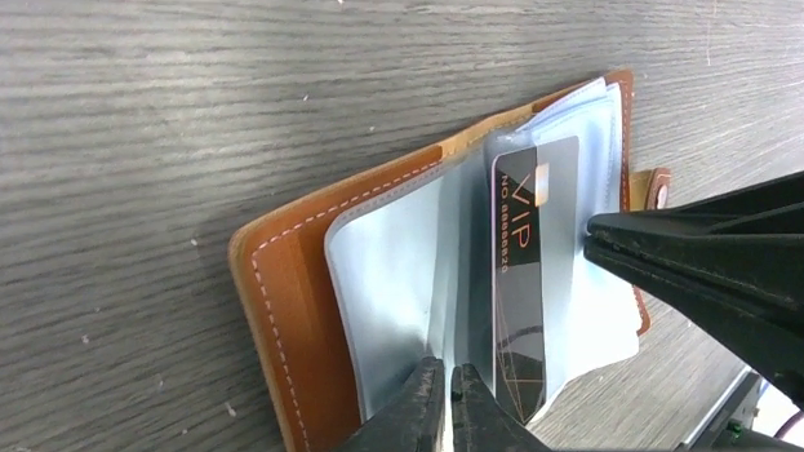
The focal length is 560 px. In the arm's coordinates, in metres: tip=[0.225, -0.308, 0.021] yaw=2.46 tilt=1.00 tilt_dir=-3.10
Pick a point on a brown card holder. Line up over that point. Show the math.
Brown card holder: at (278, 247)
Going straight down, the gripper lands at: (419, 364)
Offset right in the picture ≈ -0.044 m
Offset up in the picture ≈ 0.039 m
Picture right, in the arm's axes = (cos(yaw), sin(yaw)) = (cos(2.46), sin(2.46)) = (-0.777, 0.630)
Picture up, in the arm's axes = (-sin(yaw), cos(yaw)) = (-0.630, -0.777)
Move = offset right · picture right + offset up · picture up = -0.044 · (-0.777, 0.630) + 0.039 · (-0.630, -0.777) = (0.010, -0.058) m
Target = tip + move = (0.225, -0.308) + (0.010, -0.058) = (0.235, -0.366) m
Length of the move = √(0.010² + (-0.058)²) = 0.059 m
Lined up to begin with (within 0.02 m)? 0.059 ≥ 0.02, so no
